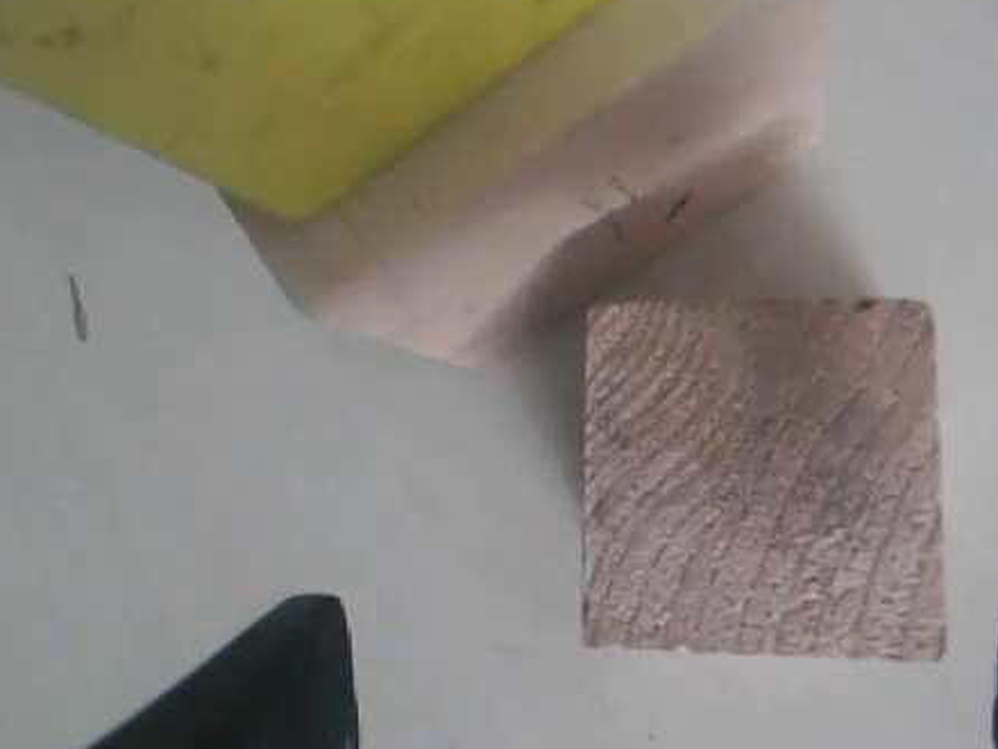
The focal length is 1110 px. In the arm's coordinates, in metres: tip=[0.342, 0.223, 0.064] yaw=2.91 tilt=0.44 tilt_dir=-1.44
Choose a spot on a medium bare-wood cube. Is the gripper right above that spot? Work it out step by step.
Medium bare-wood cube: at (765, 518)
Where the gripper would land: (708, 622)
Offset right in the picture ≈ 0.007 m
Offset up in the picture ≈ 0.014 m
Picture right, in the arm's axes = (cos(yaw), sin(yaw)) = (cos(2.91), sin(2.91)) = (-0.973, 0.230)
Picture up, in the arm's axes = (-sin(yaw), cos(yaw)) = (-0.230, -0.973)
Move = offset right × picture right + offset up × picture up = 0.007 × (-0.973, 0.230) + 0.014 × (-0.230, -0.973) = (-0.010, -0.012) m
New position = tip + move = (0.342, 0.223) + (-0.010, -0.012) = (0.332, 0.211) m
Length of the move = √((-0.010)² + (-0.012)²) = 0.016 m
Lined up (within 0.02 m)? 0.016 < 0.02, so yes
